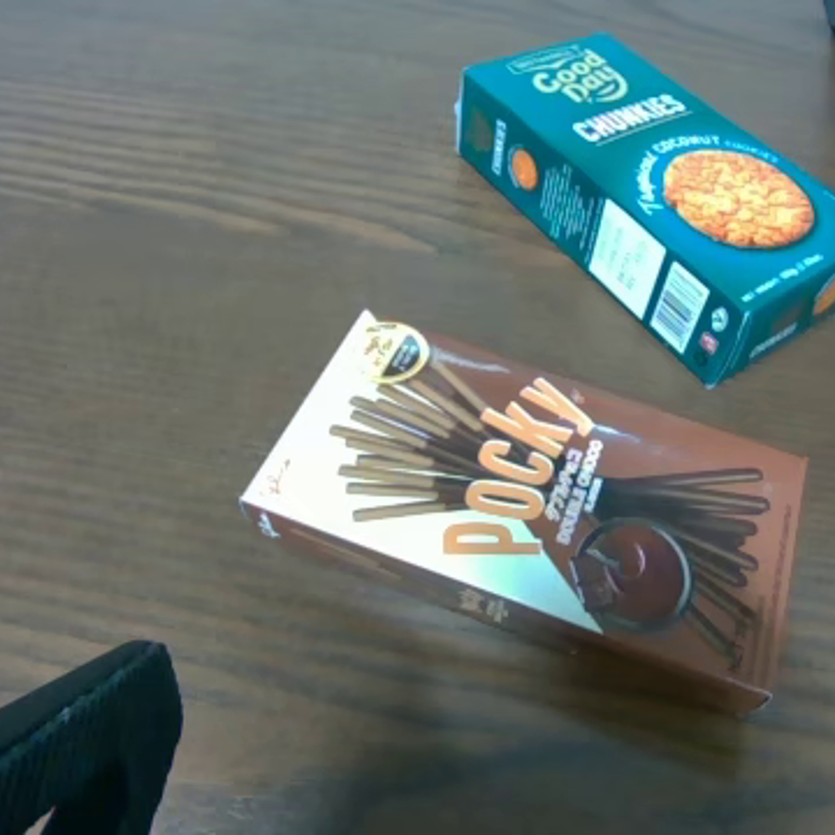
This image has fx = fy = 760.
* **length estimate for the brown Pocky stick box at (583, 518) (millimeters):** 144
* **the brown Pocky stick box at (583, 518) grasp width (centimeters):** 7
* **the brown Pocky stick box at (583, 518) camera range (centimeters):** 21
